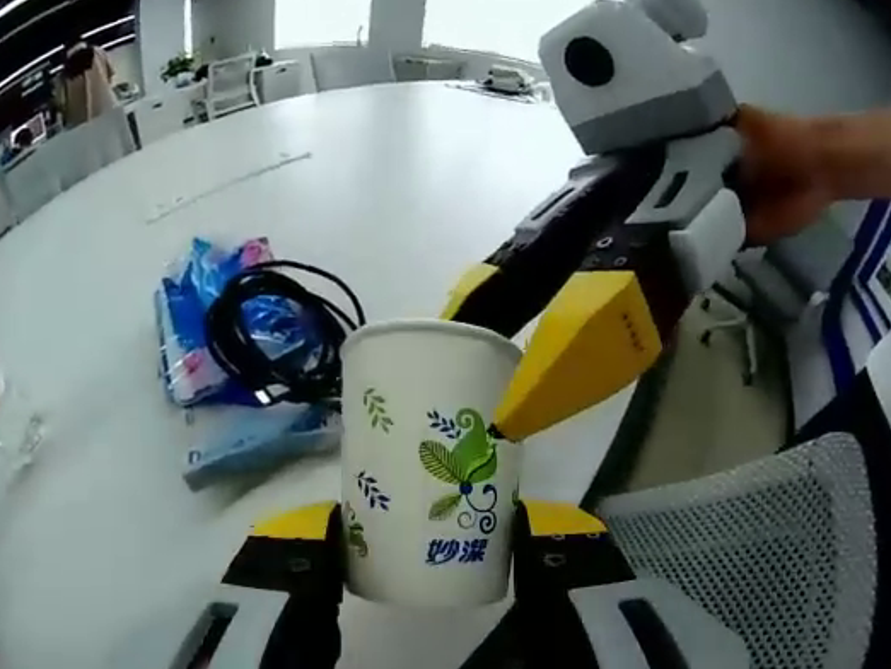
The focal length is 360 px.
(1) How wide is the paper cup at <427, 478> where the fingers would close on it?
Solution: 5.0cm
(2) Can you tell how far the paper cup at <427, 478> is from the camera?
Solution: 8.7cm
